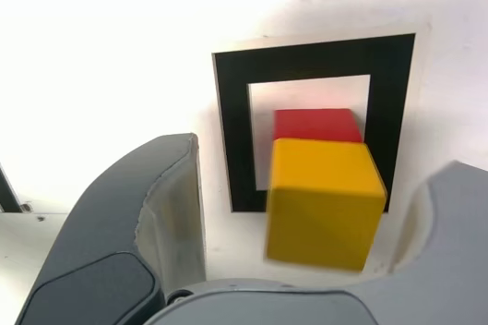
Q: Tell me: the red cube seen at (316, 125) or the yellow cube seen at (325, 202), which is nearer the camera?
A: yellow cube
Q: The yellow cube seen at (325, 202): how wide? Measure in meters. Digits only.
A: 0.041
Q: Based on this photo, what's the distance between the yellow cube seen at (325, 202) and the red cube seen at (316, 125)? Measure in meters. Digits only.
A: 0.060
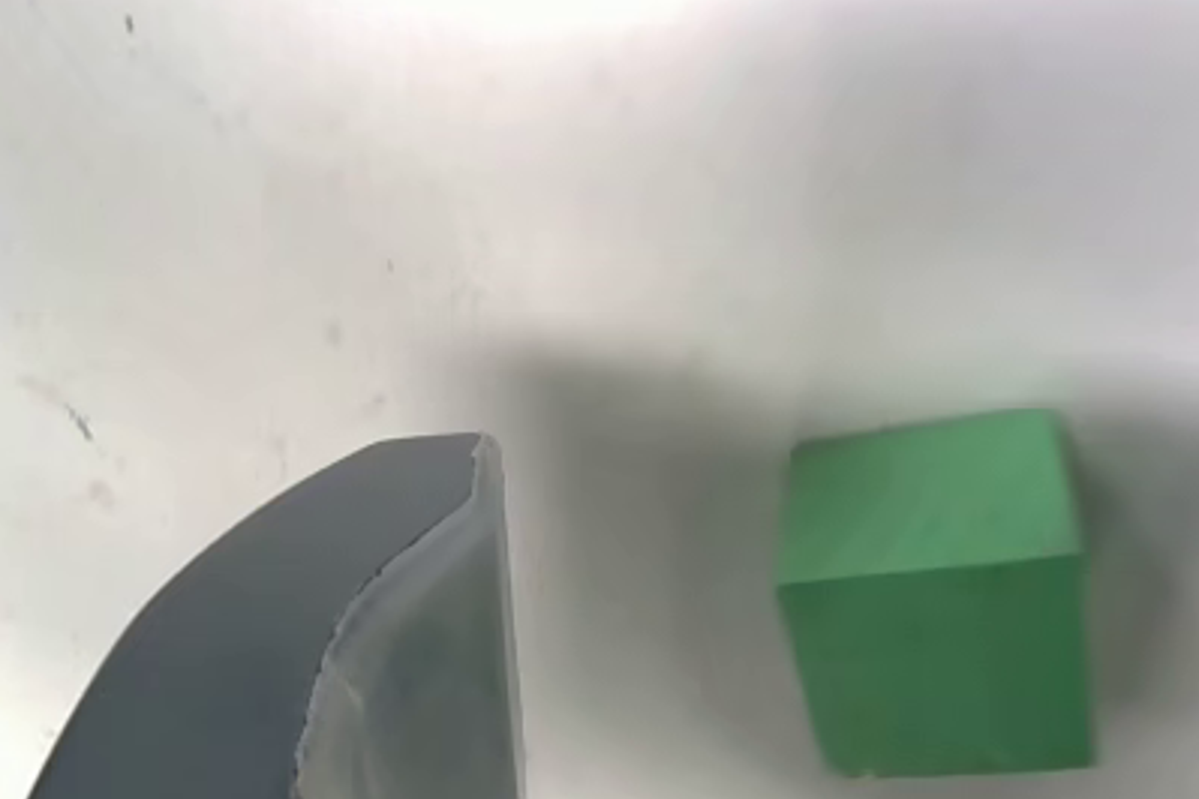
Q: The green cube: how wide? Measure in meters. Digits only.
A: 0.040
